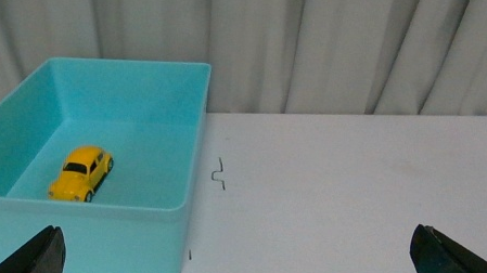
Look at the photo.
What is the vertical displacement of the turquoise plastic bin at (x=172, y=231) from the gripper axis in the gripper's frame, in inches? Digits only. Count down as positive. 7.0
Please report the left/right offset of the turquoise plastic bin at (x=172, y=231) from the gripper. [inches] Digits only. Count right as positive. -1.0
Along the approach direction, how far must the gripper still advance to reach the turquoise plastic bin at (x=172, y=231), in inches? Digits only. 7.7
